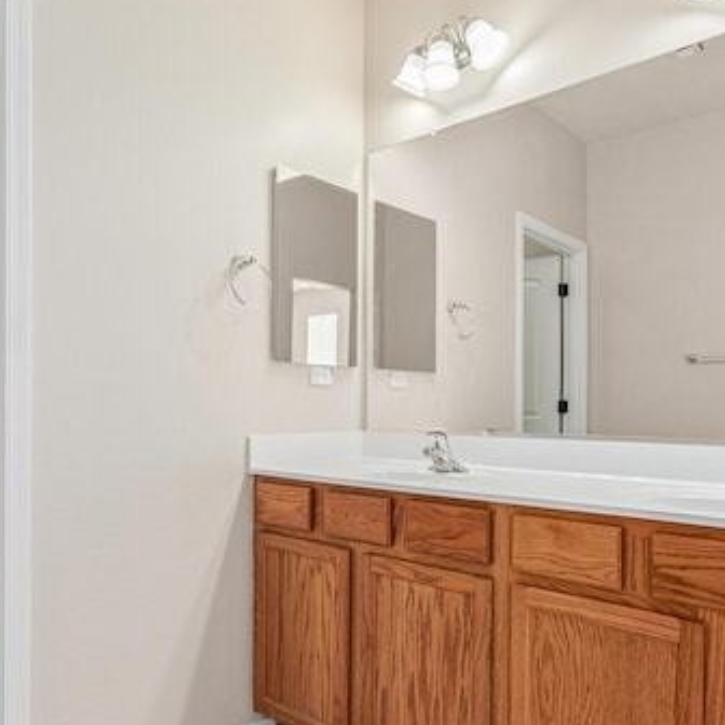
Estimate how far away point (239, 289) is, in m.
2.035
